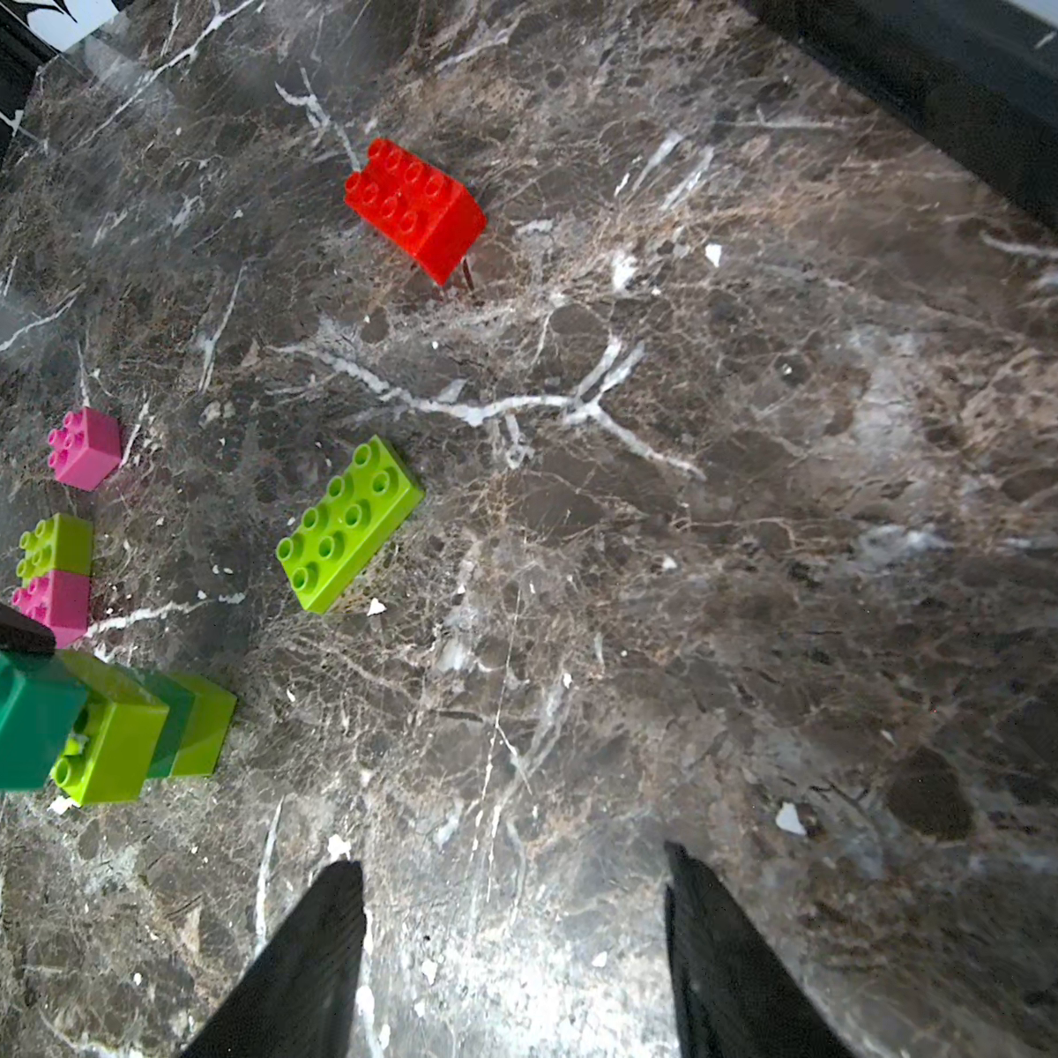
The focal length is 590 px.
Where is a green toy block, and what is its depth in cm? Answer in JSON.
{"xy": [371, 497], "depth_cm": 23.0}
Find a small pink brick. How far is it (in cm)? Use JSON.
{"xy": [84, 443], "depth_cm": 33.6}
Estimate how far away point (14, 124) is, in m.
0.642
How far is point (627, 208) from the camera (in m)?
0.214
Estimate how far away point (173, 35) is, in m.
0.467
